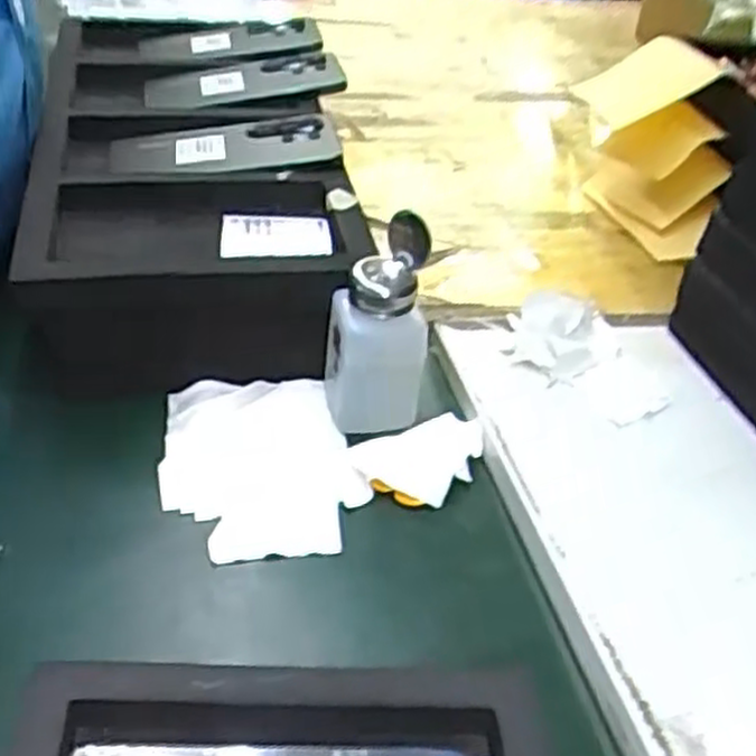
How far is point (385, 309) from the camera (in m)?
0.505
